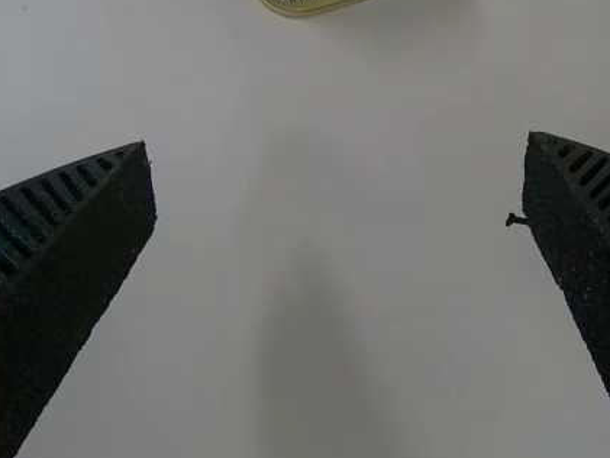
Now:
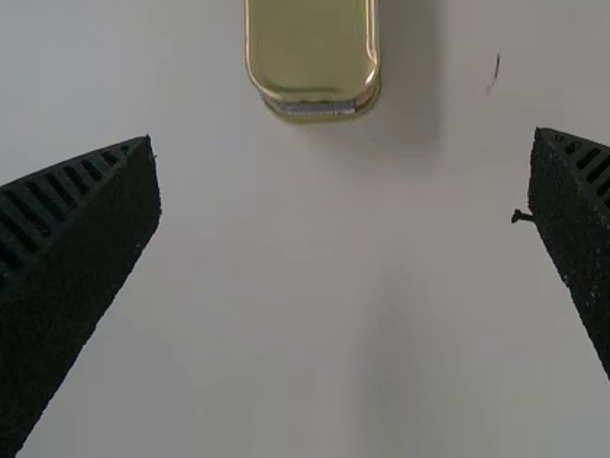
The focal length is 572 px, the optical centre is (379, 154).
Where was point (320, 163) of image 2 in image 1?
[339, 54]
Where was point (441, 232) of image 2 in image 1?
[502, 97]
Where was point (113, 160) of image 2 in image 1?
on the gripper
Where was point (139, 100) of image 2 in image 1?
[115, 34]
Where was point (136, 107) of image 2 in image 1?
[113, 42]
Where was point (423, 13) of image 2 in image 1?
out of view
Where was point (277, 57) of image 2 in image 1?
out of view
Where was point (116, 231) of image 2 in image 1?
on the gripper
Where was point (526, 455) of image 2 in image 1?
out of view
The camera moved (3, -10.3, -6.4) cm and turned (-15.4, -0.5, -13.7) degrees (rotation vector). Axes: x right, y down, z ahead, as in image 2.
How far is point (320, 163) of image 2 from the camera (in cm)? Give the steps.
In image 1: (339, 54)
Lens distortion: small
Corrected for the turn = (339, 54) rotated by (15.4, 0.5, 13.7) degrees = (387, -122)
Shift in y = -122 - 163 = -285 px
Pixels from centre = -122 - 154 = -276 px
Depth = (focal length · move down - pixels from centre · move ahead) / shift = (572 · (-10.3) - (-276) · (-6.4)) / (-285) = (-5891.6 - 1766.4) / (-285) = -7658 / (-285) = 26.9 cm
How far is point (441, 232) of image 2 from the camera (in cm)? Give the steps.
In image 1: (502, 97)
Lens distortion: small
Corrected for the turn = (502, 97) rotated by (15.4, 0.5, 13.7) degrees = (544, -31)
Shift in y = -31 - 232 = -263 px
Pixels from centre = -31 - 154 = -185 px
Depth = (focal length · move down - pixels from centre · move ahead) / shift = (572 · (-10.3) - (-185) · (-6.4)) / (-263) = (-5891.6 - 1184) / (-263) = -7075.6 / (-263) = 26.9 cm
